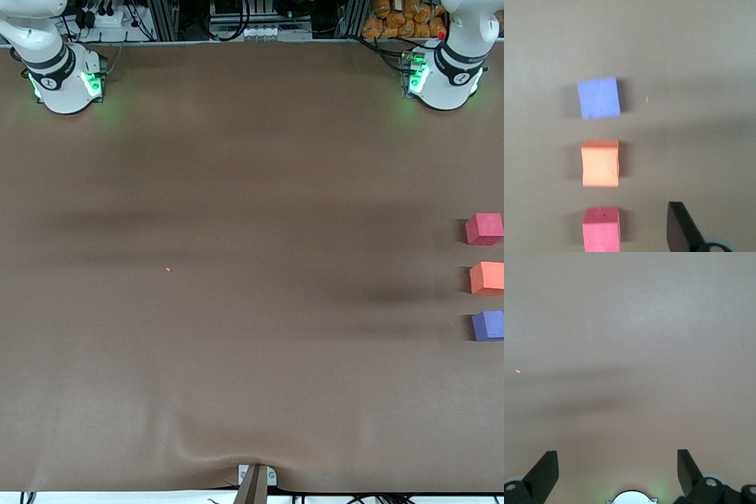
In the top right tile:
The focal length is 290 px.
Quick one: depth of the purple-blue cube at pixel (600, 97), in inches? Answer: approximately 18.2 inches
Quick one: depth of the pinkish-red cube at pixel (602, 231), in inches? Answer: approximately 19.3 inches
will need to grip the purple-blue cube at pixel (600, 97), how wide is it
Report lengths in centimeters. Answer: approximately 6.3 centimeters
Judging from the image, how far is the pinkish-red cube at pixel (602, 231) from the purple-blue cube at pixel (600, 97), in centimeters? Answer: approximately 22.6 centimeters
